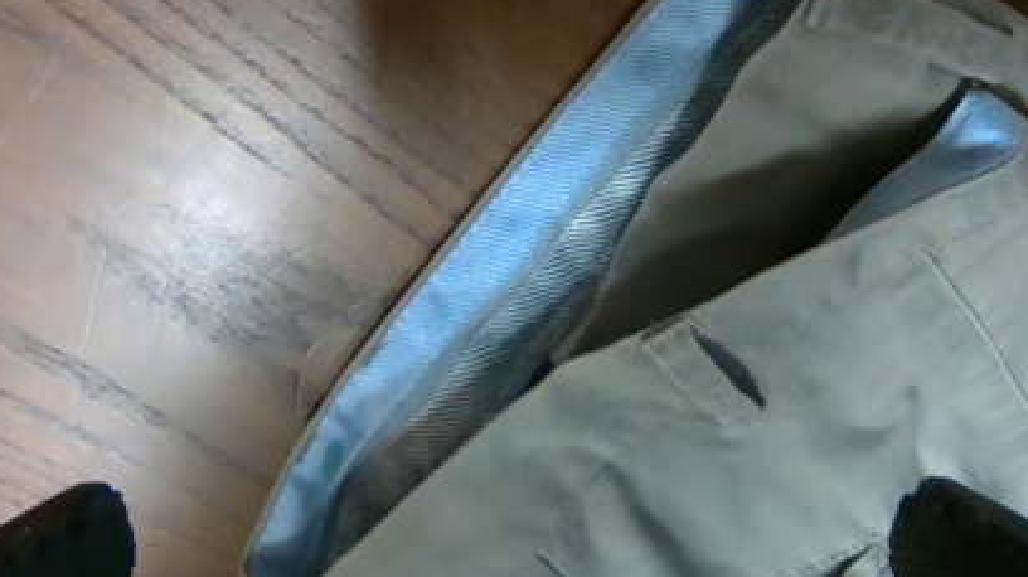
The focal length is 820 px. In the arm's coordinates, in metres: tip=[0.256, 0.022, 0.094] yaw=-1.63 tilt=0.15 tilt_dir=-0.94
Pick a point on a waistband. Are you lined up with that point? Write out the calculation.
Waistband: at (537, 258)
Where the gripper would land: (462, 231)
Error right in the image: about 0.016 m
Error up in the image: about -0.005 m
Image right, in the arm's axes = (cos(yaw), sin(yaw)) = (cos(-1.63), sin(-1.63)) = (-0.059, -0.998)
Image up, in the arm's axes = (-sin(yaw), cos(yaw)) = (0.998, -0.059)
Move = error right * image right + error up * image up = 0.016 * (-0.059, -0.998) + (-0.005) * (0.998, -0.059) = (-0.006, -0.016) m
Target = tip + move = (0.256, 0.022) + (-0.006, -0.016) = (0.250, 0.006) m
Distance to move = sqrt((-0.006)^2 + (-0.016)^2) = 0.017 m
Lined up (within 0.02 m)? 0.017 < 0.02, so yes
